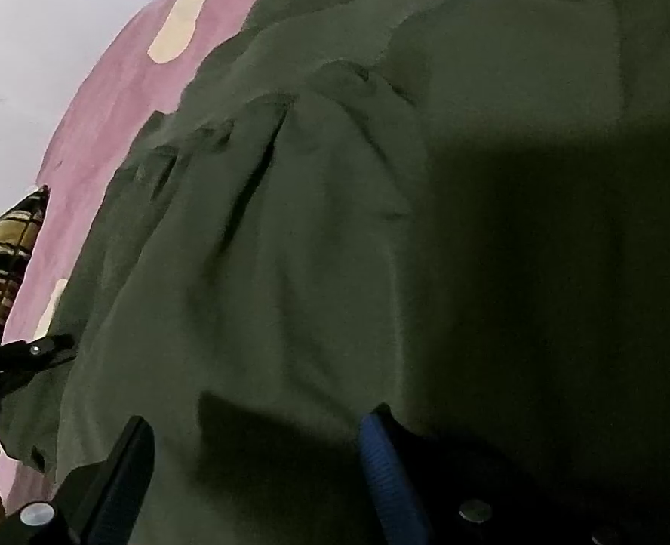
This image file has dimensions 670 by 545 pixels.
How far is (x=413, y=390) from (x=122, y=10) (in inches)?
37.64

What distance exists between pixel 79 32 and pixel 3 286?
57.0 cm

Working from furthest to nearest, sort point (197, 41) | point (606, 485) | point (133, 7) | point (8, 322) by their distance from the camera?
point (133, 7) → point (8, 322) → point (197, 41) → point (606, 485)

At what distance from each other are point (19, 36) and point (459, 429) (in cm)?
113.5

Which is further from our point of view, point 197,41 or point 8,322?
point 8,322

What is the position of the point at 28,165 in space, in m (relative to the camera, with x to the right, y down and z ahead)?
(-0.784, -0.302, 1.022)

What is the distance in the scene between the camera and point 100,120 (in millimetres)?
509

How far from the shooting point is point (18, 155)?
0.994 metres

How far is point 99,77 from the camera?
64.1cm

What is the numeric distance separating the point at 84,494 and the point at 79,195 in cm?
46.7

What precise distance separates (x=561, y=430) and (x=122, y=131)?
0.441m

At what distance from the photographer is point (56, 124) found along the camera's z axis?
1056 mm

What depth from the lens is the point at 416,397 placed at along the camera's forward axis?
103mm

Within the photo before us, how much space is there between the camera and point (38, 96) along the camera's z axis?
95.9 centimetres

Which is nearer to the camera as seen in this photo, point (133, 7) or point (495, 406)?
point (495, 406)

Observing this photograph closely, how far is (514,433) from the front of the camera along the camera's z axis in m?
0.091

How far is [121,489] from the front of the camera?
8.0 centimetres

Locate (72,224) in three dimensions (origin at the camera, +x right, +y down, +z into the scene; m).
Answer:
(-0.271, -0.056, 0.438)

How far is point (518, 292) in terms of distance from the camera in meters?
0.099

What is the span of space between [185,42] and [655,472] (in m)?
0.424

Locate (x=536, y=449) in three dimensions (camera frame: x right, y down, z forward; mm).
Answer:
(43, 35, 87)

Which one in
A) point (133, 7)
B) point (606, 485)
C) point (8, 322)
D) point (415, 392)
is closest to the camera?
point (606, 485)
